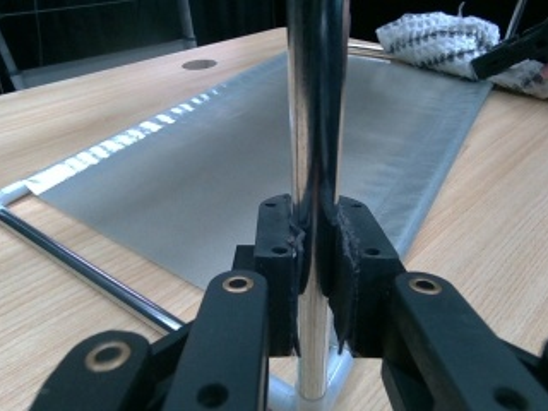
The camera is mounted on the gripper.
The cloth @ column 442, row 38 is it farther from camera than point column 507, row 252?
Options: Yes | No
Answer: Yes
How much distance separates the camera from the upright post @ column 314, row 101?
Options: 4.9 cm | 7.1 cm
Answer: 7.1 cm
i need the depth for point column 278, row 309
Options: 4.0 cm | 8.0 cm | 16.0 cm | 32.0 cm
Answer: 8.0 cm
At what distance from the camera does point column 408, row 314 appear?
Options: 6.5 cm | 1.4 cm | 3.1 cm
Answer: 6.5 cm
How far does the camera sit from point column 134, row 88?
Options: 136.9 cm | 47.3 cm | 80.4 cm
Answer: 47.3 cm
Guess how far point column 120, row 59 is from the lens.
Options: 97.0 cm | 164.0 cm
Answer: 164.0 cm
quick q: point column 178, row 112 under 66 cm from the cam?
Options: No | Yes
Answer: Yes
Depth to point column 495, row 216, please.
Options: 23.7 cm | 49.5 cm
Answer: 23.7 cm
